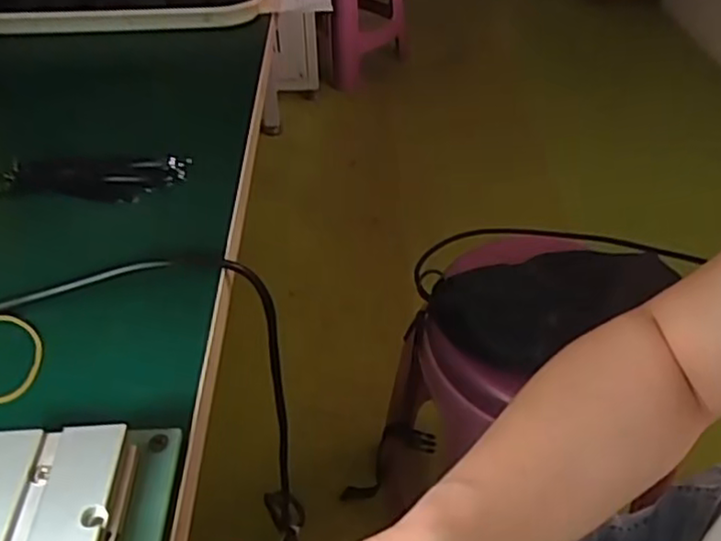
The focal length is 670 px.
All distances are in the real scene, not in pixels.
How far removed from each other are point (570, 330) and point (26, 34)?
0.568 metres

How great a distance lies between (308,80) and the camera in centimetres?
194.9

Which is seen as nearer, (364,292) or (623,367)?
(623,367)

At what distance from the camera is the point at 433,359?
708 millimetres

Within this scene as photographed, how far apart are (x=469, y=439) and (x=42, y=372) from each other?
0.466 meters

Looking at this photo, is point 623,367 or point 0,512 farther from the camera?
point 623,367

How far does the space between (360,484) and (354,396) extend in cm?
21.5

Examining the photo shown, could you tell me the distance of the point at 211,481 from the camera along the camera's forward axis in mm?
1033

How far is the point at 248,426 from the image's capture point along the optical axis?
1.047m

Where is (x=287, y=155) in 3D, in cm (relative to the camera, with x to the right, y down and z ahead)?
(-19.8, -31.5, 186.1)

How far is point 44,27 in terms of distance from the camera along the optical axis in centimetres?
59.9

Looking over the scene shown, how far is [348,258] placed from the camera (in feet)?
4.685

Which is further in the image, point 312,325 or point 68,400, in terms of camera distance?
point 312,325

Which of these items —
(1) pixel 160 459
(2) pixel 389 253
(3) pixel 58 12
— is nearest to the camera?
(1) pixel 160 459

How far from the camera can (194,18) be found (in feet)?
1.956

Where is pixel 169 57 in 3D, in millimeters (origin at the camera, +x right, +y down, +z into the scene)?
(-174, -196, 632)

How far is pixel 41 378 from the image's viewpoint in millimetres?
326

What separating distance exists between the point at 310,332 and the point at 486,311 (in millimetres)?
691

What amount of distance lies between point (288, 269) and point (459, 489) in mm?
1139

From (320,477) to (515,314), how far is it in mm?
557

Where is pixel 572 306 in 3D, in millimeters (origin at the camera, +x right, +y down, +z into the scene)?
(215, 36, 666)

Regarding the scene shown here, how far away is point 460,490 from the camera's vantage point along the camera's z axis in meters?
0.252

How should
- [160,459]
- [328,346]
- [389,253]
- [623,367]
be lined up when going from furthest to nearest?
1. [389,253]
2. [328,346]
3. [623,367]
4. [160,459]
